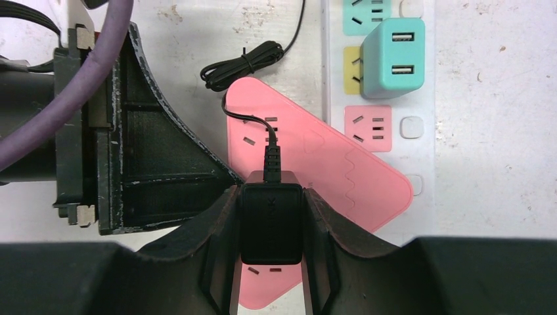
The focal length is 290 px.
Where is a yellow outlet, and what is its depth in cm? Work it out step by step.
Location: (353, 77)
Opposite edges: (352, 46), (352, 94)
Size in pixels = 94 − 46 = 48 px
True size ≈ 3.3 cm
Depth = focal length × true size / size in pixels = 290 × 3.3 / 48 = 19.9 cm
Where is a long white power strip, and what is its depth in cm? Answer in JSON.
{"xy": [410, 155], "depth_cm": 20.3}
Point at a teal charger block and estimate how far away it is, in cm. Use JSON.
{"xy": [393, 46], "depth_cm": 15.5}
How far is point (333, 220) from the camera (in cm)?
9.6
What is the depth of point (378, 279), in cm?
4.8
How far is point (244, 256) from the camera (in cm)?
12.6
